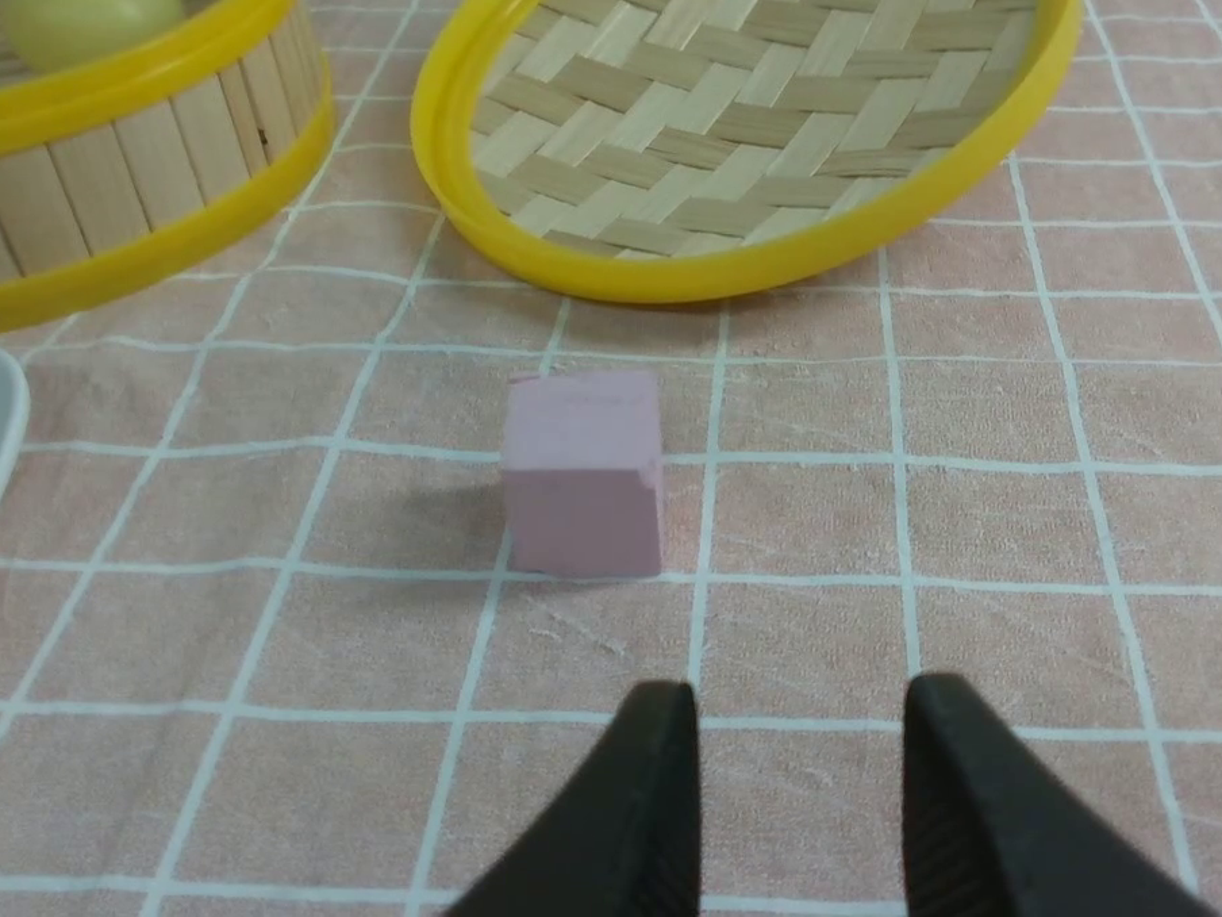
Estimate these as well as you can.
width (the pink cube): 3.4 centimeters
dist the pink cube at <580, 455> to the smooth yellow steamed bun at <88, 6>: 27.9 centimeters
